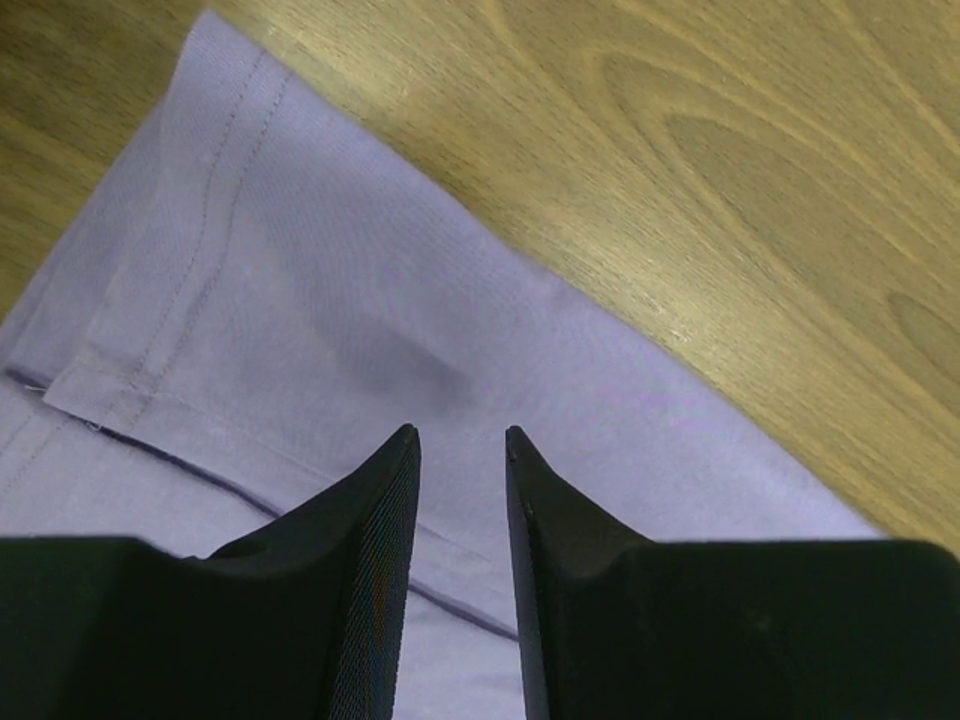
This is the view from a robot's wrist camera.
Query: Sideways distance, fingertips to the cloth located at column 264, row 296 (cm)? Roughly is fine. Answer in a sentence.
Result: The side-to-side move that centers the gripper on the cloth located at column 264, row 296 is 5 cm left.
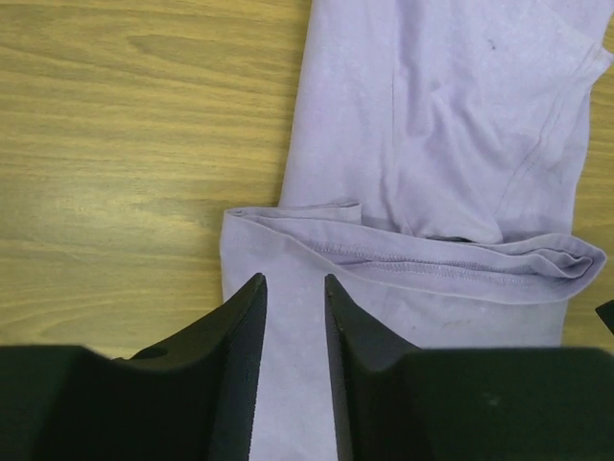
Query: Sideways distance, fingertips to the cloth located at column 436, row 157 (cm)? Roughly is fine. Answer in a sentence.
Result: The side-to-side move that centers the gripper on the cloth located at column 436, row 157 is 9 cm right.
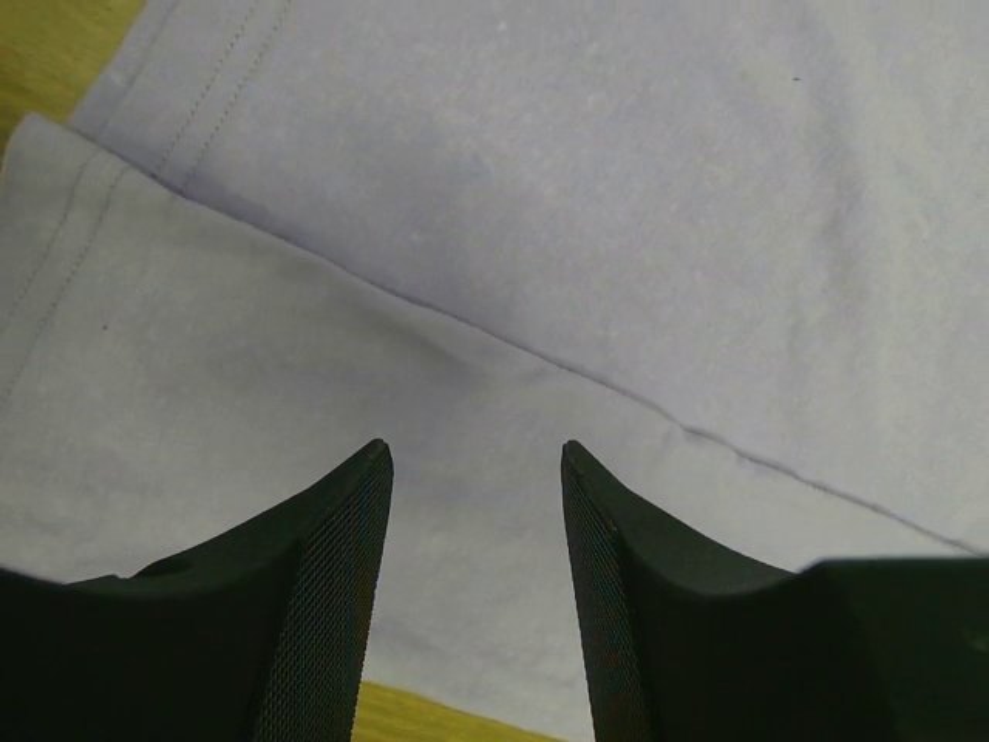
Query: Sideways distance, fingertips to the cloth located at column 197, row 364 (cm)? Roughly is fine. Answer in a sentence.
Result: The side-to-side move that centers the gripper on the cloth located at column 197, row 364 is 8 cm left.
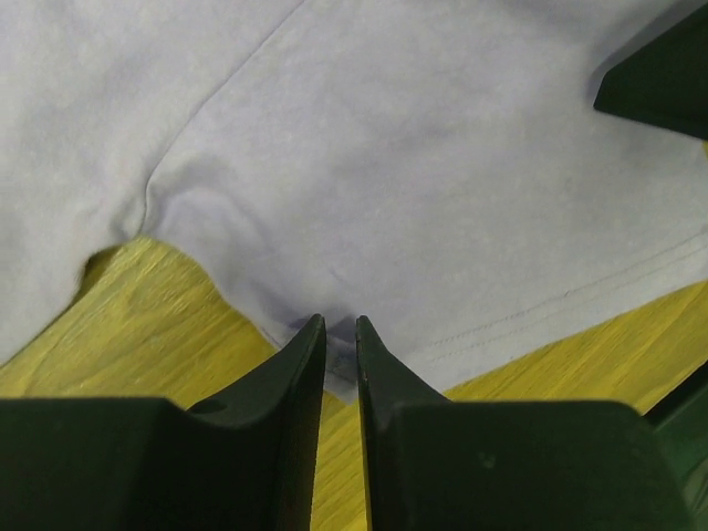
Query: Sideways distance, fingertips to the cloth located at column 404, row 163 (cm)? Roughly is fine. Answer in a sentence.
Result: The side-to-side move that centers the gripper on the cloth located at column 404, row 163 is 2 cm right.
